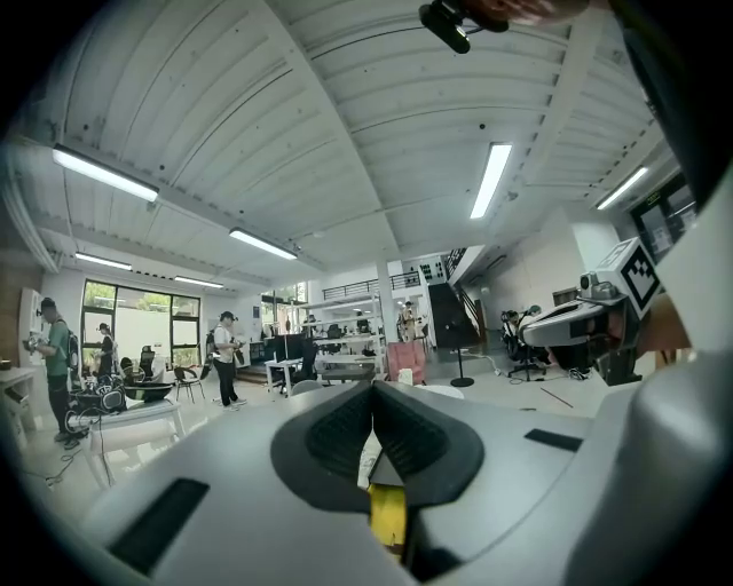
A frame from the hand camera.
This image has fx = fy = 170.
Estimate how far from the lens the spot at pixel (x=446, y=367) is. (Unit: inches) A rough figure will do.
Close to 126 in.
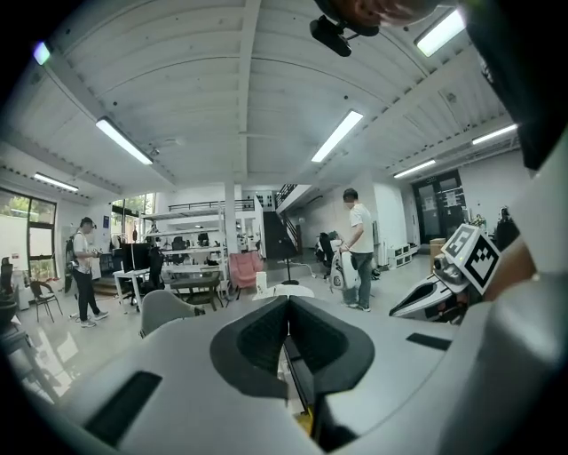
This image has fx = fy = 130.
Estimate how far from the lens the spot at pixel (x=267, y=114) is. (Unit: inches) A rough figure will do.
Close to 62 in.
